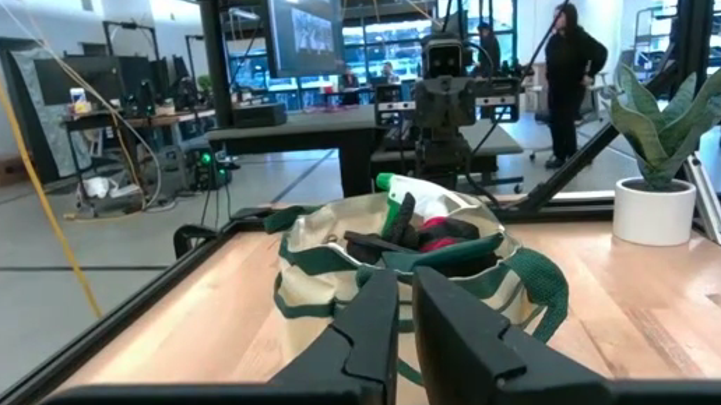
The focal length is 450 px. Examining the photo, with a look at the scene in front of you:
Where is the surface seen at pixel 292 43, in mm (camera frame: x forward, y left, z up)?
(1103, 166, 387)

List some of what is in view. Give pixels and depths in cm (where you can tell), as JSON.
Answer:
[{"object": "person", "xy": [574, 56]}, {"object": "green spray bottle", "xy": [431, 205], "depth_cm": 36.9}, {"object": "bag", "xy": [387, 263]}]

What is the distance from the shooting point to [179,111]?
14.704 ft

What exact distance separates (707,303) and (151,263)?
3080 mm

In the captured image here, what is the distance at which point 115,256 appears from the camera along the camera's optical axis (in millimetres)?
3159

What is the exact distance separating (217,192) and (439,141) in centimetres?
379.6

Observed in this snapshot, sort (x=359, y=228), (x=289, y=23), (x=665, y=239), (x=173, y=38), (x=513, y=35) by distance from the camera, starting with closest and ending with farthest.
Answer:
(x=359, y=228) → (x=665, y=239) → (x=289, y=23) → (x=513, y=35) → (x=173, y=38)

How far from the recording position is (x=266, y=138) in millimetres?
1126

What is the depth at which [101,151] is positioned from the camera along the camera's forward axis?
4.490m

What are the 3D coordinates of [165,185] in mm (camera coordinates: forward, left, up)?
(4458, 1933, 174)

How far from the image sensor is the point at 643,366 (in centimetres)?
37.7

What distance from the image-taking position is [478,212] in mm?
361

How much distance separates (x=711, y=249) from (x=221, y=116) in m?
1.049

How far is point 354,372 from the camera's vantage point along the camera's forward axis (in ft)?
0.196

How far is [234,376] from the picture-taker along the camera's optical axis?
1.342 feet

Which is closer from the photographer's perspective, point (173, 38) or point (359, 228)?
point (359, 228)

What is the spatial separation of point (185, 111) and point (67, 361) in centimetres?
444.9

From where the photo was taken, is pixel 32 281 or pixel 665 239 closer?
pixel 665 239
